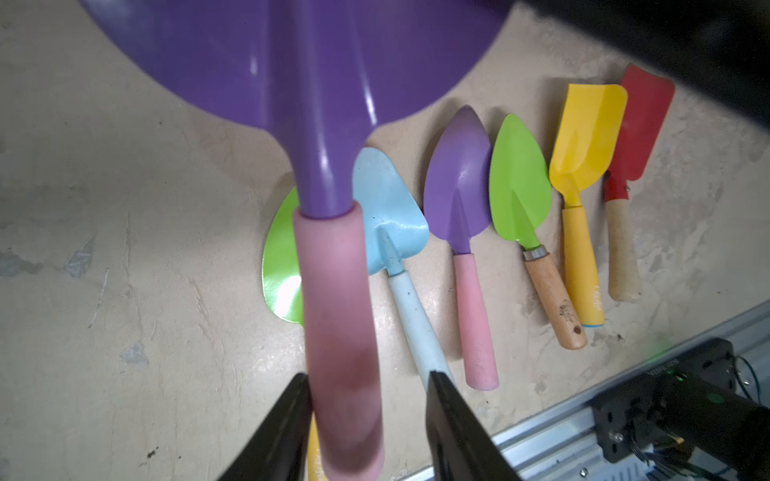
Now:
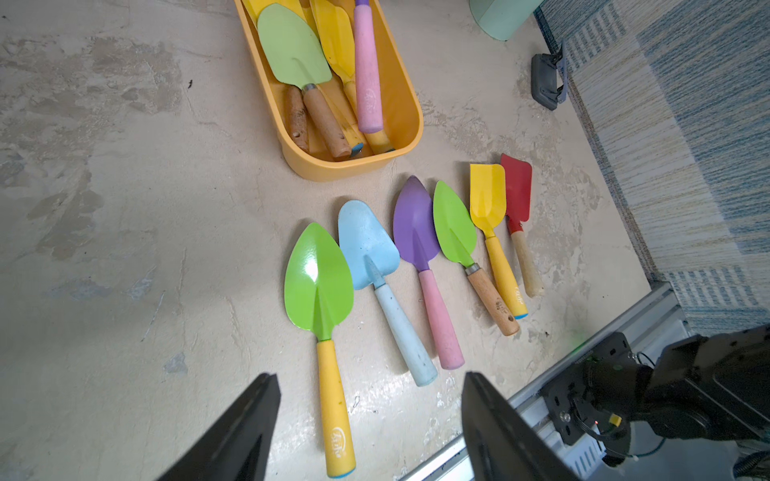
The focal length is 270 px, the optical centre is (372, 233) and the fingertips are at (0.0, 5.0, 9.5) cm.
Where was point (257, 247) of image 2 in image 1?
[226, 213]
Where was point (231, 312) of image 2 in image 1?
[196, 297]
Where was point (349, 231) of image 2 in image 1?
[358, 192]
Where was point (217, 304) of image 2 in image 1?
[178, 286]
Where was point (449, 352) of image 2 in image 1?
[479, 371]
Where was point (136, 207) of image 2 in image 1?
[52, 151]
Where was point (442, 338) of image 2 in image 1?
[474, 352]
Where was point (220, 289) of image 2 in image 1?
[180, 268]
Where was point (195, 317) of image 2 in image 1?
[152, 301]
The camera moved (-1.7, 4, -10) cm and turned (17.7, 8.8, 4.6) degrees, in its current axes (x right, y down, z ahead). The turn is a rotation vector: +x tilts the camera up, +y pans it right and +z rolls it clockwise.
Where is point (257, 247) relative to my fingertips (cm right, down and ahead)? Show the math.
In image 1: (226, 213)
Lens distortion: small
Corrected for the turn = (226, 213) rotated by (-17.7, -8.8, -4.6) degrees = (163, 316)
Parallax in x = 163 − 257 = -94 px
Pixels from centre = 163 − 372 = -209 px
Depth = (focal length × move right − pixels from centre × move ahead) / parallax = (270 × (-1.7) − (-209) × (-10)) / (-94) = (-459 − 2090) / (-94) = -2549 / (-94) = 27.1 cm
Right of the camera = (x − centre x) × depth / focal length = (257 − 372) × 27.1 / 270 = -11.5 cm
Down from the camera = (y − centre y) × depth / focal length = (247 − 233) × 27.1 / 270 = 1.4 cm
Offset = (right, down, depth) − fingertips = (-11.5, 1.4, 27.1) − (0.0, 5.0, 9.5) = (-11.5, -3.6, 17.6) cm
Between the fingers? no
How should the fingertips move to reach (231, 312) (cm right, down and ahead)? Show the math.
In image 1: (196, 297)
Lens distortion: small
Corrected for the turn = (196, 297) rotated by (-17.7, -8.8, -4.6) degrees = (105, 434)
Parallax in x = 105 − 231 = -126 px
Pixels from centre = 105 − 372 = -267 px
Depth = (focal length × move right − pixels from centre × move ahead) / parallax = (270 × (-1.7) − (-267) × (-10)) / (-126) = (-459 − 2670) / (-126) = -3129 / (-126) = 24.8 cm
Right of the camera ≈ -12.9 cm
Down from the camera ≈ 6.8 cm
Offset = (right, down, depth) − fingertips = (-12.9, 6.8, 24.8) − (0.0, 5.0, 9.5) = (-12.9, 1.8, 15.3) cm
Between the fingers? no
